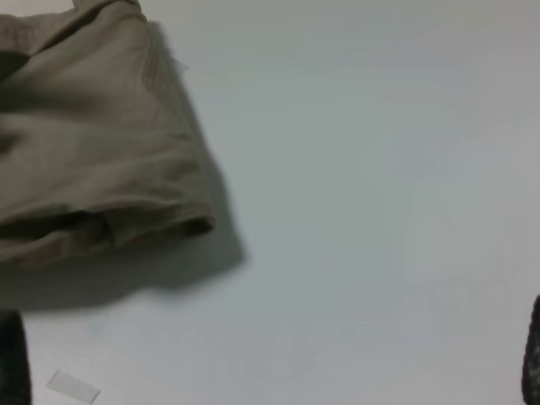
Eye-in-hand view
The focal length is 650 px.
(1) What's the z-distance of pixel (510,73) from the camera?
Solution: 0.572 meters
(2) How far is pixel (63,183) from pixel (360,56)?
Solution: 0.292 meters
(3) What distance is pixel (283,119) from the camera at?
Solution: 0.531 meters
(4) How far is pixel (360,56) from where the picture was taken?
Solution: 0.581 meters
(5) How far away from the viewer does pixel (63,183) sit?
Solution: 0.420 meters
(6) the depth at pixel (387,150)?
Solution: 0.513 meters
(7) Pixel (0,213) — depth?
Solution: 0.405 meters
